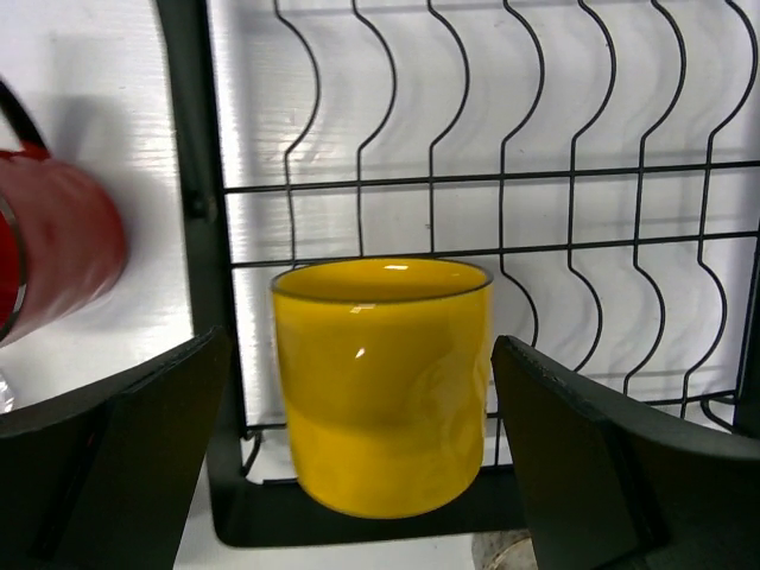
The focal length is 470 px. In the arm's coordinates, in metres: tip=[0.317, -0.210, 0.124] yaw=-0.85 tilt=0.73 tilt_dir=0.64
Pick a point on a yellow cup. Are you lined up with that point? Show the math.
Yellow cup: at (384, 339)
Spot straight below the gripper: (359, 343)
Error right in the picture ≈ 0.008 m
Error up in the picture ≈ 0.003 m
Picture right, in the arm's axes = (cos(yaw), sin(yaw)) = (cos(-0.85), sin(-0.85)) = (0.660, -0.751)
Picture up, in the arm's axes = (-sin(yaw), cos(yaw)) = (0.751, 0.660)
Move = error right × picture right + error up × picture up = 0.008 × (0.660, -0.751) + 0.003 × (0.751, 0.660) = (0.008, -0.004) m
Goal = tip + move = (0.317, -0.210) + (0.008, -0.004) = (0.325, -0.214) m
Distance to move = √(0.008² + (-0.004)²) = 0.009 m
Lined up (within 0.02 m)? 0.009 < 0.02, so yes
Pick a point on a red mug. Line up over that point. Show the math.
Red mug: at (62, 230)
Spot straight below the gripper: (359, 343)
Error right in the picture ≈ -0.125 m
Error up in the picture ≈ 0.034 m
Picture right, in the arm's axes = (cos(yaw), sin(yaw)) = (cos(-0.85), sin(-0.85)) = (0.660, -0.751)
Picture up, in the arm's axes = (-sin(yaw), cos(yaw)) = (0.751, 0.660)
Move = error right × picture right + error up × picture up = -0.125 × (0.660, -0.751) + 0.034 × (0.751, 0.660) = (-0.057, 0.116) m
Goal = tip + move = (0.317, -0.210) + (-0.057, 0.116) = (0.260, -0.094) m
Distance to move = √((-0.057)² + 0.116²) = 0.129 m
Already lined up (within 0.02 m)? 0.129 ≥ 0.02, so no
